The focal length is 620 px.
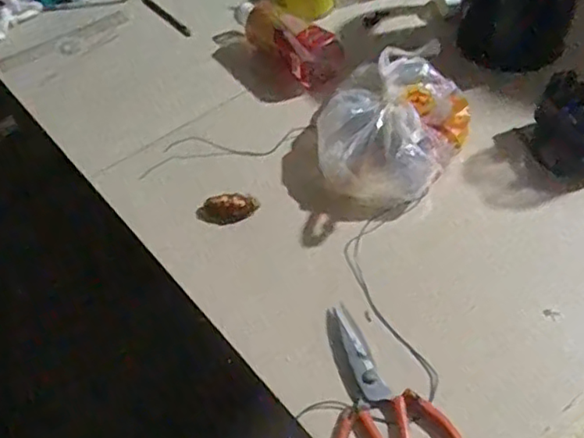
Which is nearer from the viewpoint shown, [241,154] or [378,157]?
[378,157]

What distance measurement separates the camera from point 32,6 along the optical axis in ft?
3.173

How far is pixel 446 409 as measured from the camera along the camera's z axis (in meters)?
0.536

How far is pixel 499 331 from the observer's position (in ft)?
1.898

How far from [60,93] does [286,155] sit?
360 millimetres

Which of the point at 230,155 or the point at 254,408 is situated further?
the point at 230,155

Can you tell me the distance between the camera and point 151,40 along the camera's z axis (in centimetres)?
94.7

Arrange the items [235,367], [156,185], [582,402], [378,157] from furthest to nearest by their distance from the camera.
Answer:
[156,185] > [378,157] > [235,367] > [582,402]

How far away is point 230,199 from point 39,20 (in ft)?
1.670

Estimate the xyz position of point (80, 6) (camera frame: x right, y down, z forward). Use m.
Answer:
(-0.333, -0.334, 0.981)

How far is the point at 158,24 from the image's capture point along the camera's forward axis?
3.170ft

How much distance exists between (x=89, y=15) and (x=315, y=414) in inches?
28.79

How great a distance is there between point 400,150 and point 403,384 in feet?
0.790

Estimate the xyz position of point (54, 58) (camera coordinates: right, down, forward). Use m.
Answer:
(-0.345, -0.233, 0.905)

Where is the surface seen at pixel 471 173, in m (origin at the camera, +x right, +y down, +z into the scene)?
(0.205, -0.052, 0.704)

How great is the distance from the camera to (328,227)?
26.67 inches

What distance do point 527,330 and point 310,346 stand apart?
20.3 centimetres

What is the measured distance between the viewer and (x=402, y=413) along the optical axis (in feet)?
1.737

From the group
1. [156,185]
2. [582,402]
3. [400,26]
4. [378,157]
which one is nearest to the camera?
[582,402]

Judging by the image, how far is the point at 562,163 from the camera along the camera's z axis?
68.7cm

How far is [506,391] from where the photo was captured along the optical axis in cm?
54.3

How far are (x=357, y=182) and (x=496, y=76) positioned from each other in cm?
27.2
